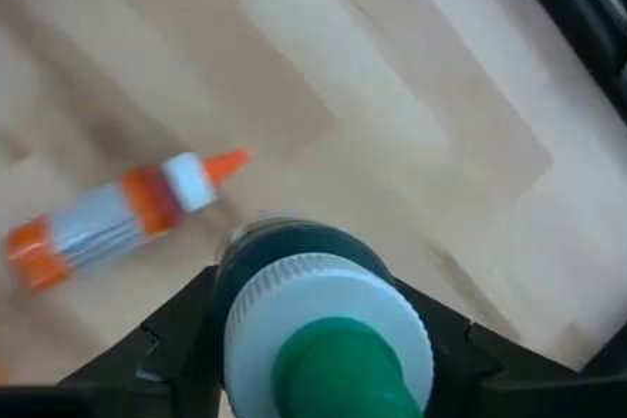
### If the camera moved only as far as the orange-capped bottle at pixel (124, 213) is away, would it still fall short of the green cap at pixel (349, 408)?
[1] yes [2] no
2

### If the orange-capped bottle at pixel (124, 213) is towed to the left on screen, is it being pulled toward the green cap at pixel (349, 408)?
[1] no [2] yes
1

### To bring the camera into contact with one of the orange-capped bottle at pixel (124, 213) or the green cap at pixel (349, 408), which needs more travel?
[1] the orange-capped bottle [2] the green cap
1

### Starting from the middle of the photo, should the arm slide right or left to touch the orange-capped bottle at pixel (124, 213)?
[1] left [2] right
1

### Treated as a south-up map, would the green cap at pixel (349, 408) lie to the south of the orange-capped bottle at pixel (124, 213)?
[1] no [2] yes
1

